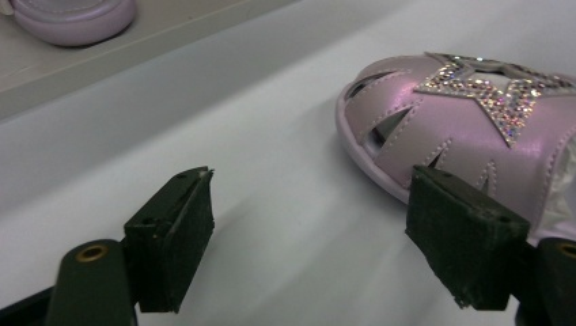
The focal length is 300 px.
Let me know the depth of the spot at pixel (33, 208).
11.0 cm
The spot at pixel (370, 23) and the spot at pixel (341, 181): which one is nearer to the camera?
The spot at pixel (341, 181)
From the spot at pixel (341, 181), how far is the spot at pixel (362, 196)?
1.1 cm
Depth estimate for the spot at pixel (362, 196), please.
12.7 cm
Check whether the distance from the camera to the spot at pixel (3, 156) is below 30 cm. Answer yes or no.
Yes
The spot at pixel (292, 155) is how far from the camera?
13.5 cm
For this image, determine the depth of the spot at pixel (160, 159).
12.7 cm
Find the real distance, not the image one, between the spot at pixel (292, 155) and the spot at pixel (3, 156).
12.0 cm
